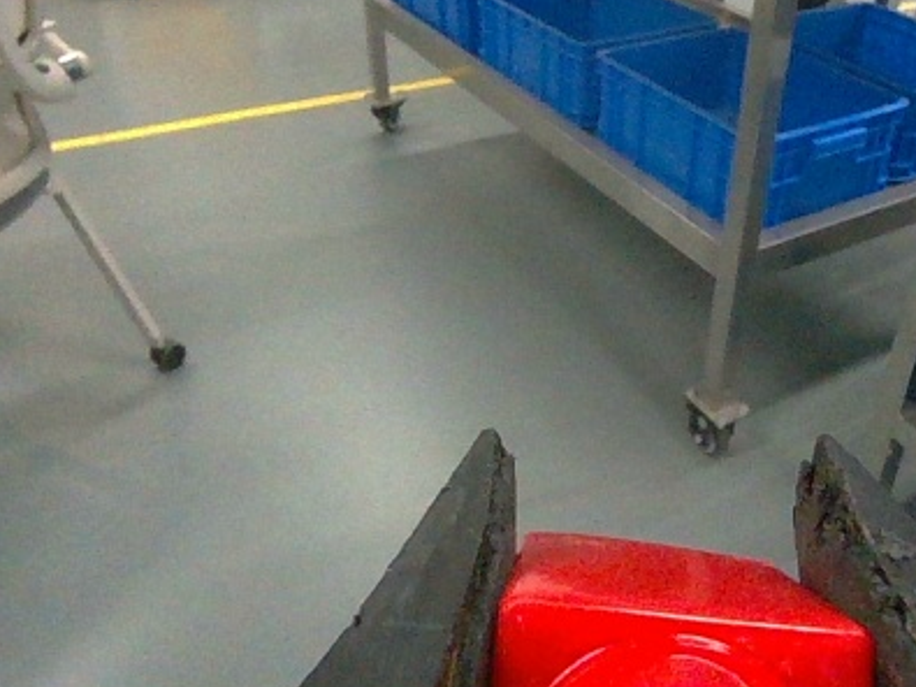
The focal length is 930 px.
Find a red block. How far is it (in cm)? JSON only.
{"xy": [657, 664], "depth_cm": 7.5}
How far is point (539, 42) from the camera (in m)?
1.775
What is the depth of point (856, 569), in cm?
7.8
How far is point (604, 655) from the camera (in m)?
0.077
